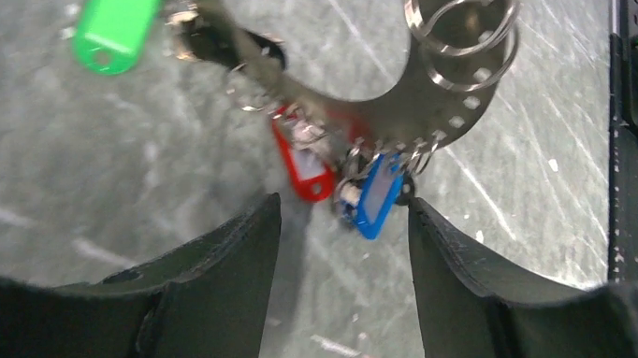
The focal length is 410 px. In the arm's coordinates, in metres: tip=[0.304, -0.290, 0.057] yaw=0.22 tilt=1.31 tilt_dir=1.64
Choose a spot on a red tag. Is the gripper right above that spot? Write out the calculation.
Red tag: pixel (311, 173)
Where the gripper would land: (298, 223)
Error right in the image ≈ 0.004 m
Error up in the image ≈ 0.025 m
Image right, in the arm's axes = (cos(yaw), sin(yaw)) = (cos(0.22), sin(0.22)) = (0.976, 0.218)
Image up, in the arm's axes = (-sin(yaw), cos(yaw)) = (-0.218, 0.976)
Move = error right × image right + error up × image up = 0.004 × (0.976, 0.218) + 0.025 × (-0.218, 0.976) = (-0.002, 0.025) m
Target = tip + move = (0.304, -0.290) + (-0.002, 0.025) = (0.302, -0.265) m
Distance to move = √((-0.002)² + 0.025²) = 0.025 m
Lined up (within 0.02 m)? 0.025 ≥ 0.02, so no
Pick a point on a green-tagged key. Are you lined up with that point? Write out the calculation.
Green-tagged key: pixel (123, 5)
Where the gripper would land: (298, 223)
Error right in the image ≈ -0.086 m
Error up in the image ≈ 0.074 m
Image right, in the arm's axes = (cos(yaw), sin(yaw)) = (cos(0.22), sin(0.22)) = (0.976, 0.218)
Image up, in the arm's axes = (-sin(yaw), cos(yaw)) = (-0.218, 0.976)
Move = error right × image right + error up × image up = -0.086 × (0.976, 0.218) + 0.074 × (-0.218, 0.976) = (-0.100, 0.053) m
Target = tip + move = (0.304, -0.290) + (-0.100, 0.053) = (0.204, -0.237) m
Distance to move = √((-0.100)² + 0.053²) = 0.113 m
Lined up (within 0.02 m)? 0.113 ≥ 0.02, so no
